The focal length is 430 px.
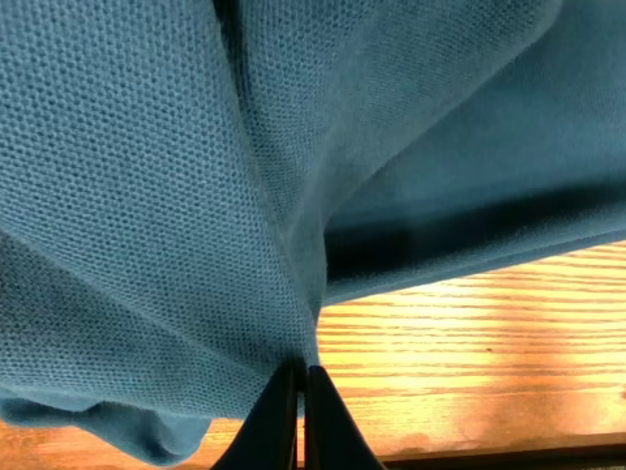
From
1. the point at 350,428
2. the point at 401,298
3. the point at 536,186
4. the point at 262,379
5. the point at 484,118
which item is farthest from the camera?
the point at 401,298

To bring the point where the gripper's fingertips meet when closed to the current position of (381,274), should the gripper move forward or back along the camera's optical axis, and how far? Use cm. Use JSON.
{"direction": "forward", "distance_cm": 10.7}

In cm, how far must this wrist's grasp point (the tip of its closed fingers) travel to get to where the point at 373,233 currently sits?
11.4

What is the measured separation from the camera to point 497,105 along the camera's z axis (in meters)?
0.176

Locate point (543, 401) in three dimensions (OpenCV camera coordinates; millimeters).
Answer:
(173, 125, 319)

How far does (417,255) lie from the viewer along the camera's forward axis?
7.96 inches

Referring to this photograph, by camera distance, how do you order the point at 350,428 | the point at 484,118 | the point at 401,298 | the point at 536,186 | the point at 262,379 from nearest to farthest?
1. the point at 350,428
2. the point at 262,379
3. the point at 484,118
4. the point at 536,186
5. the point at 401,298

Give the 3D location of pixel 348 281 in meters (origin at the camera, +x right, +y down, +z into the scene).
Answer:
(0.017, 0.022, 0.201)

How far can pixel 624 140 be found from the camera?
0.631 feet

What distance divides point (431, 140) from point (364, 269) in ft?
0.215

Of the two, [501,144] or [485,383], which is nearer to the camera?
[501,144]

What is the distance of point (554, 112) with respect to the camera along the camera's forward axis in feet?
0.595

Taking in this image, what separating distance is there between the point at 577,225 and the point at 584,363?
0.153 metres

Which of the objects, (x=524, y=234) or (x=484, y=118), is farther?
(x=524, y=234)

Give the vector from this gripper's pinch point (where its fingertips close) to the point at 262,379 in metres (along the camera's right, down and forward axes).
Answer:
(-0.009, 0.001, 0.006)

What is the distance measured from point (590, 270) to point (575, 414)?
16.4cm

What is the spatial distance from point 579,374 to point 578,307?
3.04 inches

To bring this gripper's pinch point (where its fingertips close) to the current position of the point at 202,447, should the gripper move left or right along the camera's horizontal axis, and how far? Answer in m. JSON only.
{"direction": "left", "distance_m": 0.071}

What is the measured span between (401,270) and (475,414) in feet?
0.584

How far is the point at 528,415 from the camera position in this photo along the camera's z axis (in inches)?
12.93

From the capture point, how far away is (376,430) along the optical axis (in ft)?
0.992

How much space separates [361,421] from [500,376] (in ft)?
0.326

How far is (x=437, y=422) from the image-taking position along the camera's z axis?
0.311m

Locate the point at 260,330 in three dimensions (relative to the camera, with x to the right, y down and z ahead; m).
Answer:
(-0.012, 0.021, 0.094)

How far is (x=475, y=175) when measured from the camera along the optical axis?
19.2 centimetres

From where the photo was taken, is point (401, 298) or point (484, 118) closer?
point (484, 118)

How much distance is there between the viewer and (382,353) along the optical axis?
25.4 centimetres
